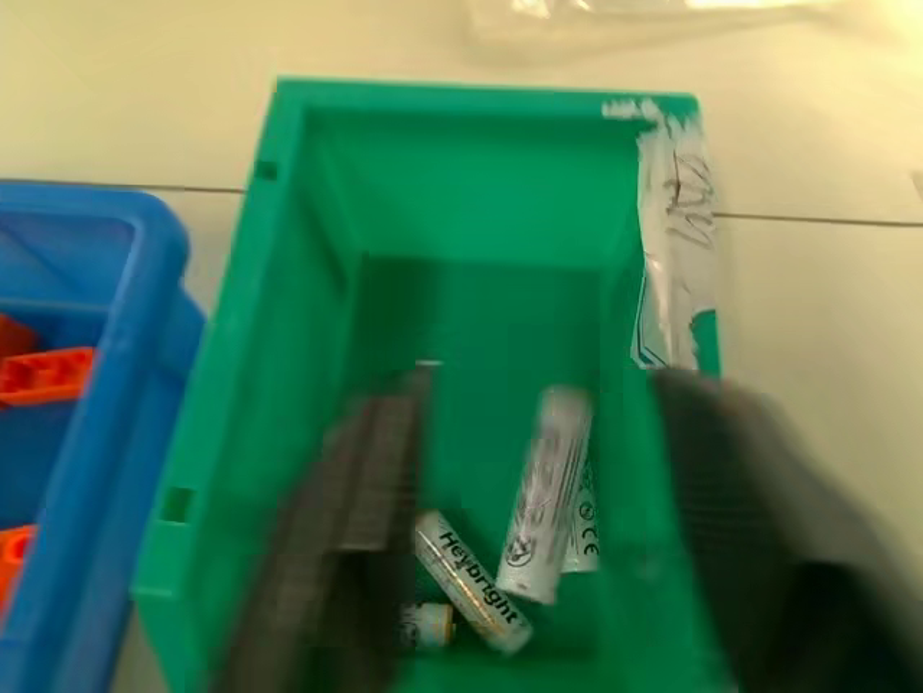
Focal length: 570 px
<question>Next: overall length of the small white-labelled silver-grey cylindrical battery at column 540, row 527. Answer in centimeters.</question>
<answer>approximately 8.0 cm</answer>
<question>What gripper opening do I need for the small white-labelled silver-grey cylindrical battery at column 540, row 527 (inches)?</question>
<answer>approximately 0.8 in</answer>
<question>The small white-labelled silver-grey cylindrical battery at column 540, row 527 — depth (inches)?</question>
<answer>approximately 8.1 in</answer>
